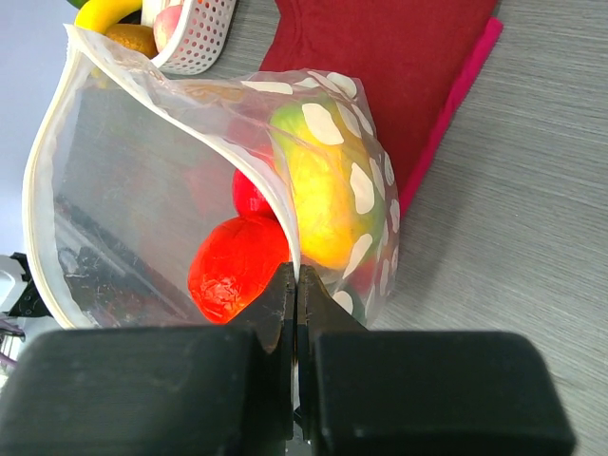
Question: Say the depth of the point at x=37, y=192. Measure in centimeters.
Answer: 18.8 centimeters.

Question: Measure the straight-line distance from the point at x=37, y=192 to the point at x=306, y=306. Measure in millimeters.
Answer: 169 millimeters.

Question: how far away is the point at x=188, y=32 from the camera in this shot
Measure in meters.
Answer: 0.418 meters.

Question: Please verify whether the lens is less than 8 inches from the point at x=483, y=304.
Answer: No.

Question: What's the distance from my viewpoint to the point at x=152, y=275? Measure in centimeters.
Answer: 23.5 centimeters.

